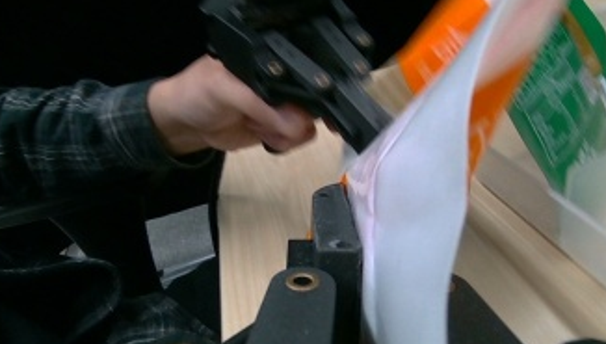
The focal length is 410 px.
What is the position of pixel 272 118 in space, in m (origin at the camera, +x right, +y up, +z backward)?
(-0.016, 0.029, -0.217)

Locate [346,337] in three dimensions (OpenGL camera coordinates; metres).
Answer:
(0.009, -0.033, -0.079)

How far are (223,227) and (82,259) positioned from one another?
0.386 feet

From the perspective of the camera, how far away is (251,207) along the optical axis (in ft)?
1.268

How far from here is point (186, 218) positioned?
5.235ft

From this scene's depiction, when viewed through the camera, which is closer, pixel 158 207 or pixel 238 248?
pixel 238 248

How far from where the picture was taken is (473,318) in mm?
61

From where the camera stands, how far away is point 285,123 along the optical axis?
0.216 m

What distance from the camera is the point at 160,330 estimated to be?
0.312 m

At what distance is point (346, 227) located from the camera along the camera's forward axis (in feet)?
0.282

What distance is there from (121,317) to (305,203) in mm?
181

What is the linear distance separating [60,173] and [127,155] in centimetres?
8.9

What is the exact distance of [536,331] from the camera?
207 millimetres

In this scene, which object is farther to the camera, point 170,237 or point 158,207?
point 170,237

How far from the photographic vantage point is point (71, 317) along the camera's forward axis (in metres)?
0.314

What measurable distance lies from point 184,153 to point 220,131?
0.066 m

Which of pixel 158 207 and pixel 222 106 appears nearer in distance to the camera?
pixel 222 106

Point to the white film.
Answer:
(415, 242)
